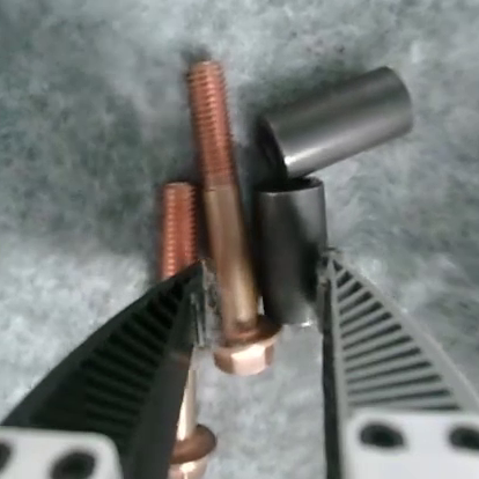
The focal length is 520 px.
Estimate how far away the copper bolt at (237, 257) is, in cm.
12.4
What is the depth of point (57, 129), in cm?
12.0
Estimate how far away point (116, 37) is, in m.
0.119
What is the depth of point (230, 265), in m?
0.125
